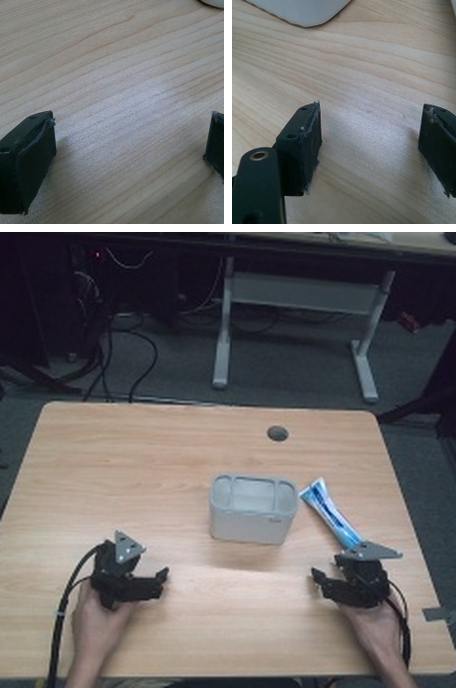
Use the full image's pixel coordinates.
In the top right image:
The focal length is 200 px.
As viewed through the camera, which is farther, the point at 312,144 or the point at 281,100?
the point at 281,100

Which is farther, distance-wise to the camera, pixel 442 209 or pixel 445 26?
pixel 445 26

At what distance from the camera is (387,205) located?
0.096 m

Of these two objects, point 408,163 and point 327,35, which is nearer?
point 408,163

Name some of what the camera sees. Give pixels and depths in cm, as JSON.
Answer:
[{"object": "container", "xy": [300, 9], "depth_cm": 13.8}]

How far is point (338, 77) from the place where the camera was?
130 millimetres

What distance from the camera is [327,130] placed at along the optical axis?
0.115 metres

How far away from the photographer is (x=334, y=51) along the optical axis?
5.54 inches

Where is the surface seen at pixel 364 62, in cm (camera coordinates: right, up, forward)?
(1.4, 3.3, 13.4)

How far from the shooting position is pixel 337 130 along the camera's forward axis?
11.4 cm

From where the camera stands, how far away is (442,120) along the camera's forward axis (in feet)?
0.251

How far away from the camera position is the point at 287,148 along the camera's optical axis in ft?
0.222

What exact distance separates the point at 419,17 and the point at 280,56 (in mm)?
107

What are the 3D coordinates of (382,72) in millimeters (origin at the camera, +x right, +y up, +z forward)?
(25, 26, 130)

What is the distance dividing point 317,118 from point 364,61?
6.4cm

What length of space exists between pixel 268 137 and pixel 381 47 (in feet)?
0.308

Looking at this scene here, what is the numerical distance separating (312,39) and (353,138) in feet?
0.263

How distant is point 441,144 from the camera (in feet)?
0.247
